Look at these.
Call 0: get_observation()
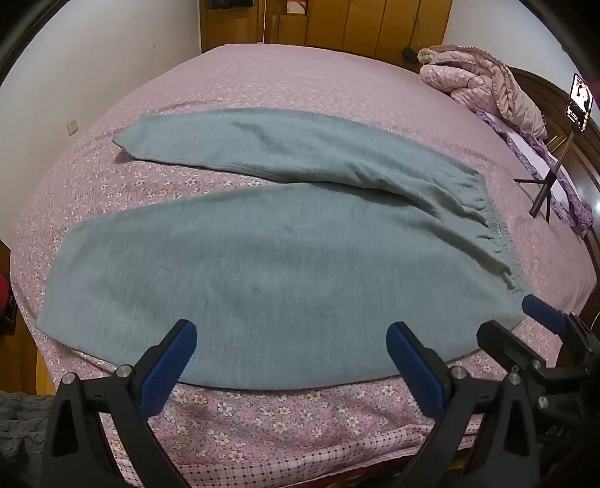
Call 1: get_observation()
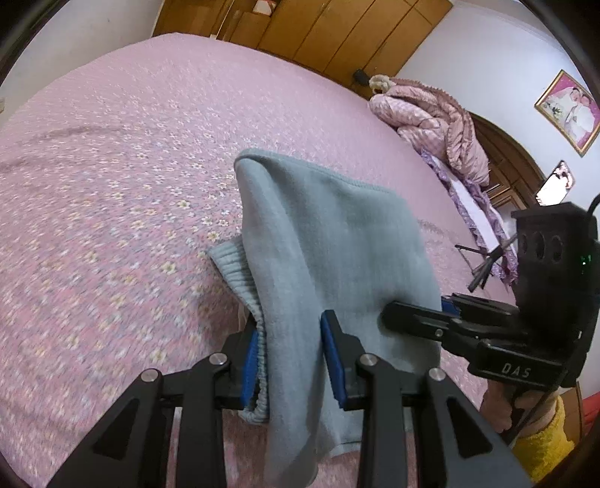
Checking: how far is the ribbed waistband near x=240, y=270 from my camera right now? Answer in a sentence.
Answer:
It's 4.8 inches away.
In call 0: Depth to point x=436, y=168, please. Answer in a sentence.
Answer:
That's 11.7 inches.
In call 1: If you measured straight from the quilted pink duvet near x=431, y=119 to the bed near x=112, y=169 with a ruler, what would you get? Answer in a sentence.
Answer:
I get 51.8 inches.
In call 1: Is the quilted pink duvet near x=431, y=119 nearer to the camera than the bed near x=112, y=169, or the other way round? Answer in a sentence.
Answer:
The bed is closest.
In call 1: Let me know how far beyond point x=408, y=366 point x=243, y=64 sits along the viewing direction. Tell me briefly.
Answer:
Just about 17.5 inches.
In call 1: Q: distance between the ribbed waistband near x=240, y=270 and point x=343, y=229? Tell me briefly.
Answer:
Estimated: 2.8 inches.
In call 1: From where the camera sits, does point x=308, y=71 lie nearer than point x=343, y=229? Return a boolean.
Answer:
False
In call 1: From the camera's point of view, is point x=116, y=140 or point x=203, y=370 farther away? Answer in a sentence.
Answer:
Point x=116, y=140 is the farther one.
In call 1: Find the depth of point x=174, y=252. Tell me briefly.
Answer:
Roughly 6.8 inches from the viewpoint.
